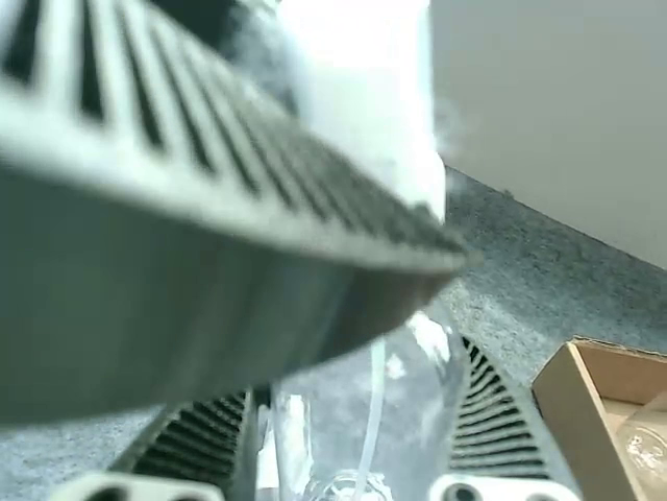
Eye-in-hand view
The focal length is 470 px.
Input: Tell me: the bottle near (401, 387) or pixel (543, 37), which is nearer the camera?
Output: The bottle near (401, 387), it seems.
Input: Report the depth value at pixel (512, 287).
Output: Roughly 34.6 cm.
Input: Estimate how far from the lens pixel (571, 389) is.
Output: I'd estimate 24.2 cm.
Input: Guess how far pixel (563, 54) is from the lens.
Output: Around 37.7 cm.
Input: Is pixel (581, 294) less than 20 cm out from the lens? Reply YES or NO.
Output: NO
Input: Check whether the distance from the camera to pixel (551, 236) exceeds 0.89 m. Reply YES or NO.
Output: NO
